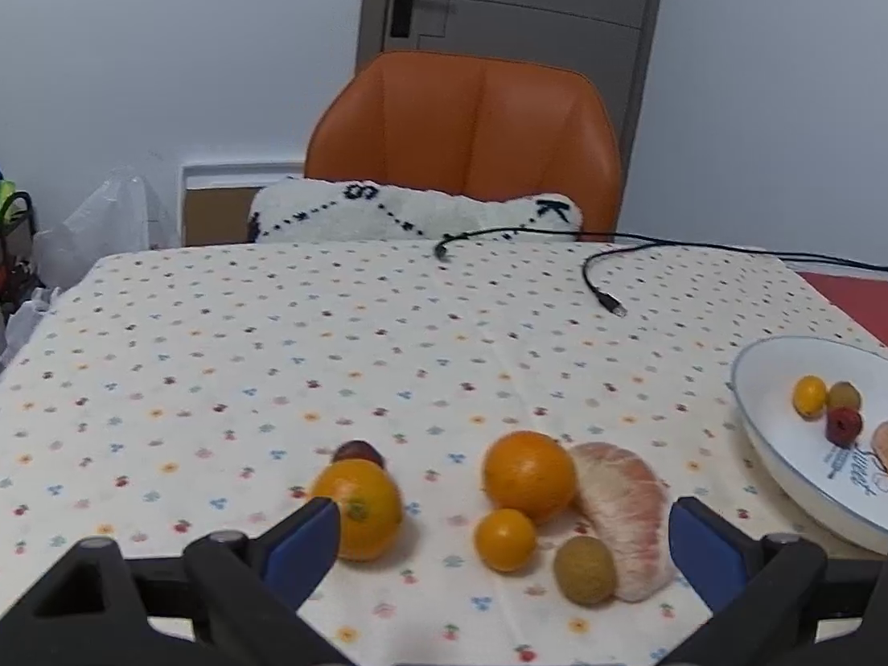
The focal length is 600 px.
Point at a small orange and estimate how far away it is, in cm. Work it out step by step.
Location: (529, 474)
Edges: (486, 456), (575, 493)
Span in the image = √((575 - 486)² + (493 - 456)²) = 96 px
Actual span ≈ 4.1 cm
Distance = focal length × actual span / span in the image = 600 × 4.1 / 96 = 25.6 cm
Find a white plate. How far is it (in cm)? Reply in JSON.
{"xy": [846, 510], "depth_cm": 23.3}
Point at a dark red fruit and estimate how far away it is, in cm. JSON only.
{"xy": [842, 420], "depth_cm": 32.8}
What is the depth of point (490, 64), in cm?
90.0
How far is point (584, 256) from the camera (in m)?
0.565
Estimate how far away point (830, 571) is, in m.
0.090
